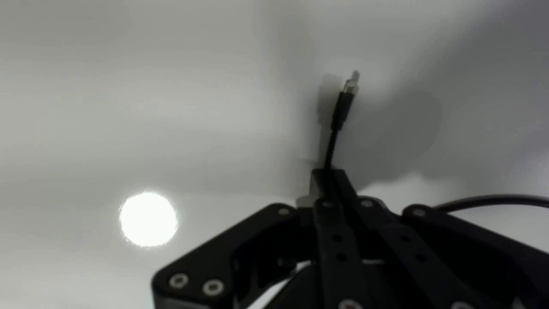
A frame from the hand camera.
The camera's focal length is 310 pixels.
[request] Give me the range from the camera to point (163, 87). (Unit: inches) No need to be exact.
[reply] 7 inches
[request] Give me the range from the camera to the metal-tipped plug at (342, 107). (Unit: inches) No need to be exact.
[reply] 6 inches
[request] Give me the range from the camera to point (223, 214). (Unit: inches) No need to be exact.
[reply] 7 inches
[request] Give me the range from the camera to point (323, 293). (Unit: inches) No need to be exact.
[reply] 3 inches
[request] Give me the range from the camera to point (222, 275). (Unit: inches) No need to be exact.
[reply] 3 inches
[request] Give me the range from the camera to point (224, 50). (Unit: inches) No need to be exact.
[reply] 6 inches
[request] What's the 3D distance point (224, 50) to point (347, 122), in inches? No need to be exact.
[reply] 3 inches
